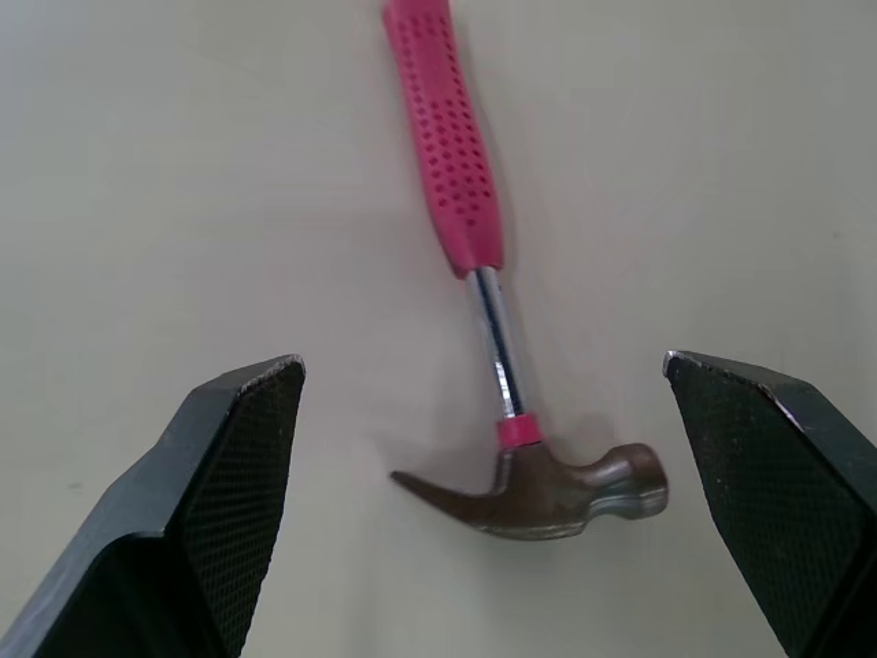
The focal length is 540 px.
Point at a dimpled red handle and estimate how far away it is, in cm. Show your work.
Location: (452, 154)
Endpoints: (415, 141), (478, 127)
Size in the image = √((478 − 415)² + (141 − 127)²) = 65 px
True size ≈ 2.2 cm
Distance = focal length × true size ÷ size in the image = 540 × 2.2 ÷ 65 = 18.3 cm
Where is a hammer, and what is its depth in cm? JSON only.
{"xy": [540, 499], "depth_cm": 15.1}
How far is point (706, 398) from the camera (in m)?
0.089
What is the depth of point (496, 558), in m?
0.148
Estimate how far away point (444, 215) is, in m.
0.174
